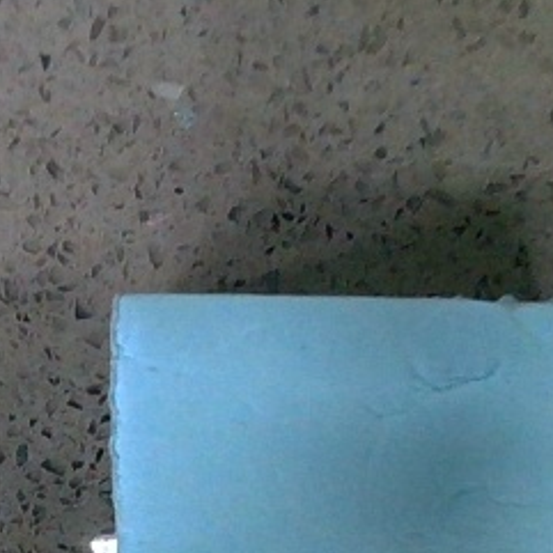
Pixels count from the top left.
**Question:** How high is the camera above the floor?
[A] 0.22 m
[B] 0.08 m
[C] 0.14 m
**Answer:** C

